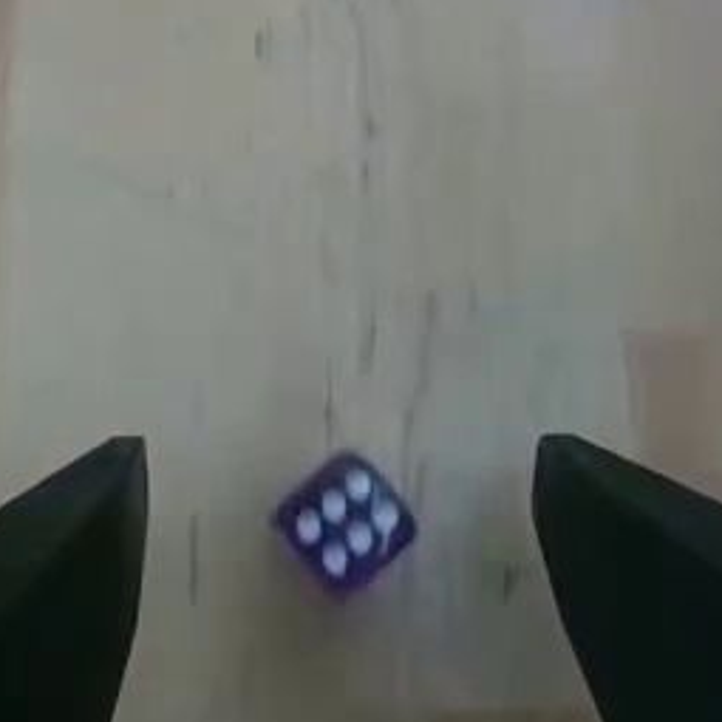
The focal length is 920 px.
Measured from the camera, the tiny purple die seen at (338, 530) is 11 centimetres away.
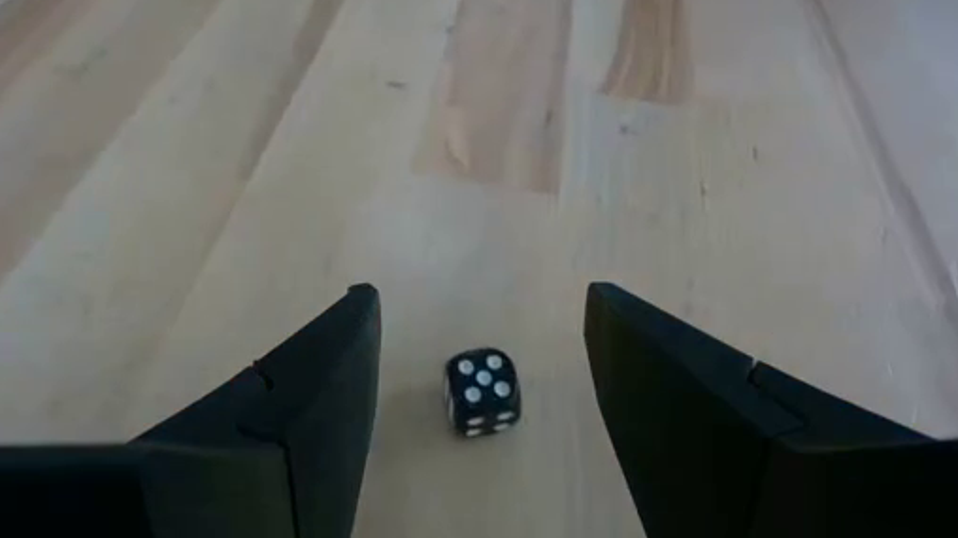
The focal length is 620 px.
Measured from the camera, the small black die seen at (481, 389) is 12 centimetres away.
